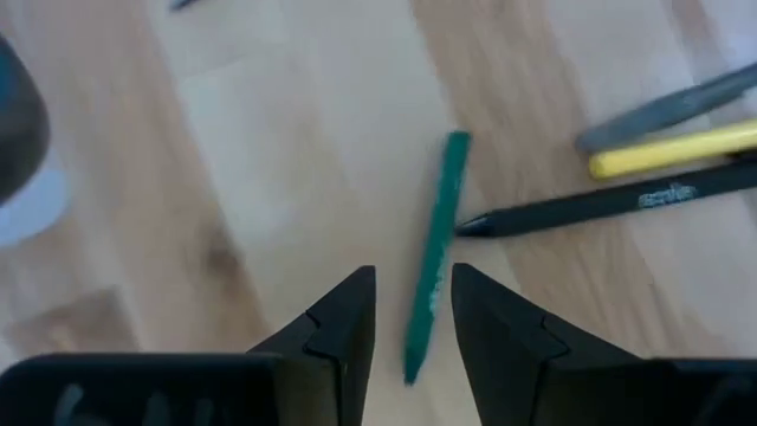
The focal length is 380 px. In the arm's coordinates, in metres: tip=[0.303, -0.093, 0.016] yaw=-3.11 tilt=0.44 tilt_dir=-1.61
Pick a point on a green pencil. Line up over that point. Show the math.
Green pencil: pixel (434, 253)
Spot straight below the gripper: (408, 277)
Offset right in the picture ≈ 0.009 m
Offset up in the picture ≈ 0.009 m
Picture right, in the arm's axes = (cos(yaw), sin(yaw)) = (cos(-3.11), sin(-3.11)) = (-1.000, -0.032)
Picture up, in the arm's axes = (-sin(yaw), cos(yaw)) = (0.032, -1.000)
Move = offset right · picture right + offset up · picture up = 0.009 · (-1.000, -0.032) + 0.009 · (0.032, -1.000) = (-0.009, -0.009) m
Target = tip + move = (0.303, -0.093) + (-0.009, -0.009) = (0.294, -0.102) m
Length of the move = √((-0.009)² + (-0.009)²) = 0.013 m
Lined up to begin with (within 0.02 m)? 0.013 < 0.02, so yes
